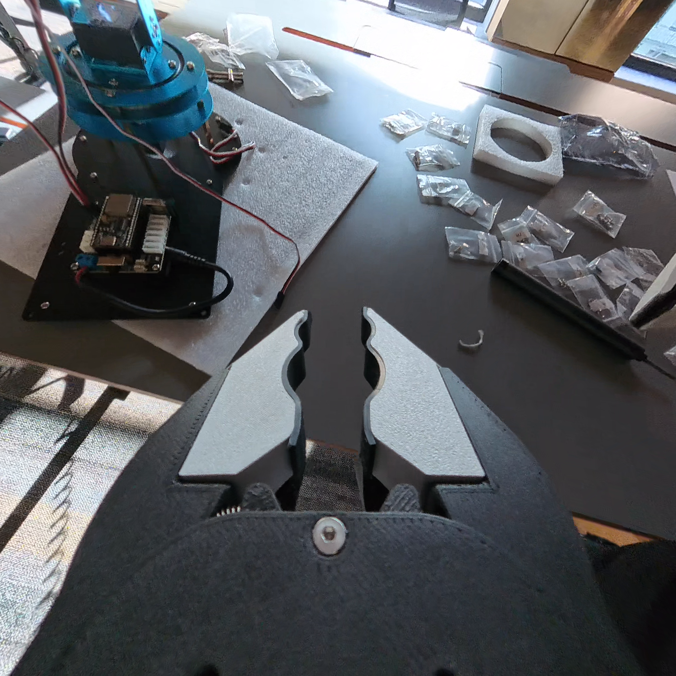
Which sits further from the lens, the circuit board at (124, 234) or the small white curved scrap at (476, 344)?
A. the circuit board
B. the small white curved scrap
B
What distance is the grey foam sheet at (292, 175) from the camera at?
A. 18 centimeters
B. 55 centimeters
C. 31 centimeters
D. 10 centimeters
C
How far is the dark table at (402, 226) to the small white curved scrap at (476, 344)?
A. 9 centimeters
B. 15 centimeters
B
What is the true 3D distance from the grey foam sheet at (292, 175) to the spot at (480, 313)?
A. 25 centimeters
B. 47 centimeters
A
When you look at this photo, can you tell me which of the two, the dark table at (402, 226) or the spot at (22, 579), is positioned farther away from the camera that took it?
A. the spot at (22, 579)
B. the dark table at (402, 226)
A
